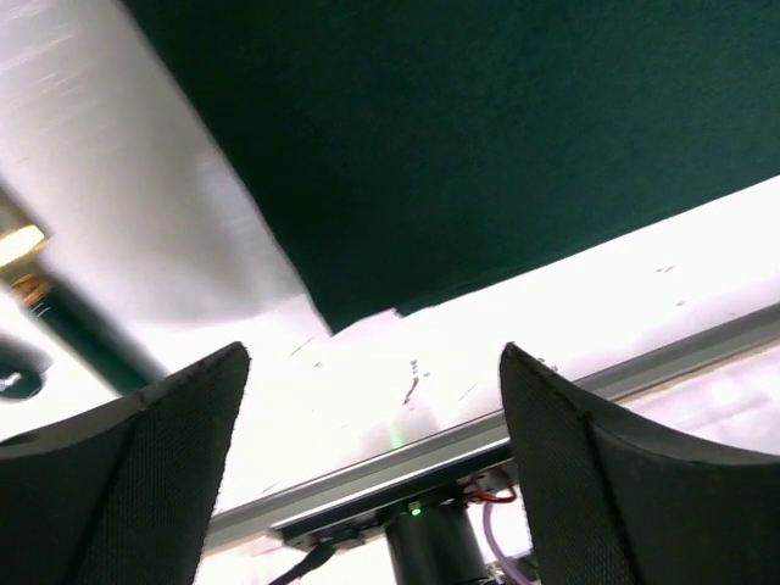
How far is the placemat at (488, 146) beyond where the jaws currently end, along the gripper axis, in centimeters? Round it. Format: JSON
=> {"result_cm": 3}
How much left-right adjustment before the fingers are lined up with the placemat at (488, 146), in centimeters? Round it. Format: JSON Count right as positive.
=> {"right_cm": 3}
